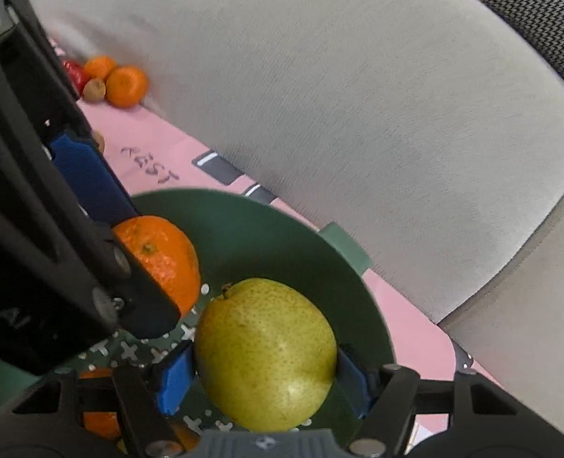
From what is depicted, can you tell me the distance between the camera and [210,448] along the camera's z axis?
0.051m

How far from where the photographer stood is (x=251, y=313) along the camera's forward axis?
0.389 feet

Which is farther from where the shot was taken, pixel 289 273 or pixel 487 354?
pixel 487 354

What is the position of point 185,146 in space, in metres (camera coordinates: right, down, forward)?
(-0.094, -0.083, 0.329)

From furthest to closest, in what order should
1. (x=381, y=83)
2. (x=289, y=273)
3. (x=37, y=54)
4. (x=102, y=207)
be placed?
1. (x=381, y=83)
2. (x=289, y=273)
3. (x=102, y=207)
4. (x=37, y=54)

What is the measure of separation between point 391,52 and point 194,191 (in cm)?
21.5

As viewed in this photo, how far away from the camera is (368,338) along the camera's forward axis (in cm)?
17.8

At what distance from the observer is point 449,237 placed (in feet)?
0.982

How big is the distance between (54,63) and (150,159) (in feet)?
0.623

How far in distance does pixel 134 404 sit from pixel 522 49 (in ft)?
1.278

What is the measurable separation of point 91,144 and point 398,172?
0.253 meters

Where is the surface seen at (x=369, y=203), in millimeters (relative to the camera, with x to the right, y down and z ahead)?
(80, -24, 315)

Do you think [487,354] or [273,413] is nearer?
[273,413]

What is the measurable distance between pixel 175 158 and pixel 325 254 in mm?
189

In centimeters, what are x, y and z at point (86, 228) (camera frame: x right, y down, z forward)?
(-4.3, -0.1, 6.8)

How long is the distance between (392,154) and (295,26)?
14.7 cm

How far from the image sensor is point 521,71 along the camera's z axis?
24.5cm

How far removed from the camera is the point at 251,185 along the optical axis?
327 millimetres

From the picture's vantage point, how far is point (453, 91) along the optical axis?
0.264 metres

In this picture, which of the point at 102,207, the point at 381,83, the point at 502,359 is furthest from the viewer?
the point at 502,359

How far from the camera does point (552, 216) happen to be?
0.262 metres

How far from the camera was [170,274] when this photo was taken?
4.82 inches

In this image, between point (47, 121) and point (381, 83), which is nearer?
point (47, 121)
